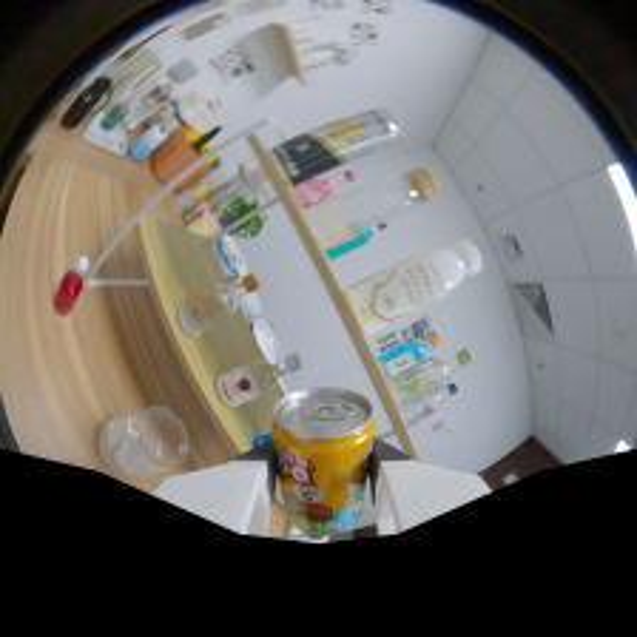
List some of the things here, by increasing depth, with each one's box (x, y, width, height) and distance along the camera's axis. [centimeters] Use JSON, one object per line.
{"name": "clear bottle brown cap", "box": [407, 168, 31, 34], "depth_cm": 21.1}
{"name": "clear plastic cup", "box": [100, 407, 91, 71], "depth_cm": 21.4}
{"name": "clear glass bottle", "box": [304, 168, 134, 91], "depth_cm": 22.3}
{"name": "clear glass bottle", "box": [176, 273, 83, 65], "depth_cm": 23.5}
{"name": "clear glass bottle", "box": [216, 353, 85, 54], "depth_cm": 24.2}
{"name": "clear bottle brown cap", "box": [242, 273, 17, 20], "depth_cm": 24.2}
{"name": "teal tube", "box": [324, 230, 49, 32], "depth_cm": 33.0}
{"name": "orange pot", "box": [151, 128, 62, 65], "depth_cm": 50.6}

